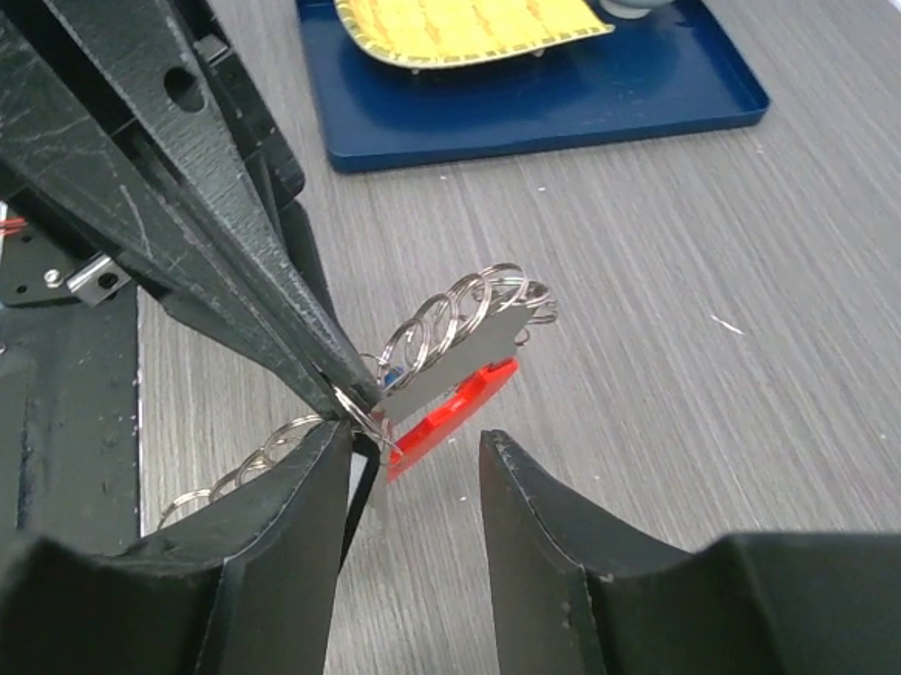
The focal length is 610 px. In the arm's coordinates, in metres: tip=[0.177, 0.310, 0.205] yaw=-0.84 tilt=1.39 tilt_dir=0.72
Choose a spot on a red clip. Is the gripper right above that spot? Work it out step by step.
Red clip: at (476, 390)
Going straight down, the gripper lands at: (392, 583)
Gap right in the image ≈ 0.019 m
Gap up in the image ≈ 0.024 m
Image right, in the arm's axes = (cos(yaw), sin(yaw)) = (cos(-0.84), sin(-0.84)) = (0.667, -0.745)
Image up, in the arm's axes = (-sin(yaw), cos(yaw)) = (0.745, 0.667)
Move = gap right · image right + gap up · image up = 0.019 · (0.667, -0.745) + 0.024 · (0.745, 0.667) = (0.031, 0.002) m
Goal = tip + move = (0.177, 0.310) + (0.031, 0.002) = (0.208, 0.312) m
Length of the move = √(0.031² + 0.002²) = 0.031 m
Lined up (within 0.02 m)? 0.031 ≥ 0.02, so no
